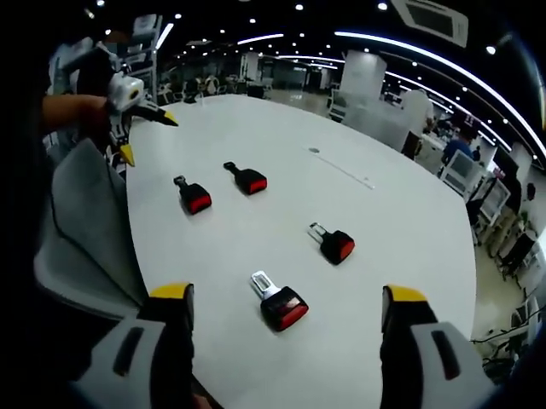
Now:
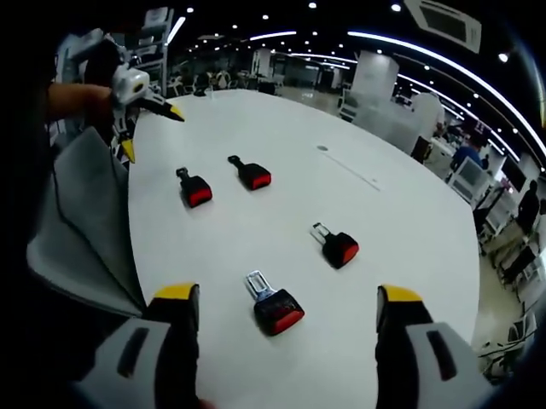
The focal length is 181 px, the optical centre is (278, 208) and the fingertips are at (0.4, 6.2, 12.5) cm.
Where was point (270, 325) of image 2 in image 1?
[277, 321]
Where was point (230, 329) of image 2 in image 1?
[237, 327]
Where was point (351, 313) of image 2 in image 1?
[352, 306]
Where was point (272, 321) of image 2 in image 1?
[279, 317]
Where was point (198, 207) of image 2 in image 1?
[198, 214]
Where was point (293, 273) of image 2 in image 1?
[294, 272]
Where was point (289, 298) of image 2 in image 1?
[293, 295]
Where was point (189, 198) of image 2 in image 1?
[190, 206]
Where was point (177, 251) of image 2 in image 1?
[180, 257]
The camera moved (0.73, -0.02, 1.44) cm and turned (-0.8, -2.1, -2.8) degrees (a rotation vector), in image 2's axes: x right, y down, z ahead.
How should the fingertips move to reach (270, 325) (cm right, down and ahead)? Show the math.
In image 1: (277, 321)
Lens distortion: too large to triangulate
Depth by eye ≈ 17.2 cm
Right of the camera ≈ -0.9 cm
Down from the camera ≈ 13.3 cm
From the fingertips = (right, down, depth) - fingertips = (-0.9, 13.3, 17.2) - (0.4, 6.2, 12.5) = (-1.3, 7.1, 4.7) cm
Between the fingers? no
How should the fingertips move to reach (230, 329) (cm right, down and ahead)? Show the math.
In image 1: (237, 327)
Lens distortion: too large to triangulate
Depth by eye ≈ 17.8 cm
Right of the camera ≈ -5.8 cm
Down from the camera ≈ 14.7 cm
From the fingertips = (right, down, depth) - fingertips = (-5.8, 14.7, 17.8) - (0.4, 6.2, 12.5) = (-6.2, 8.5, 5.3) cm
Between the fingers? no
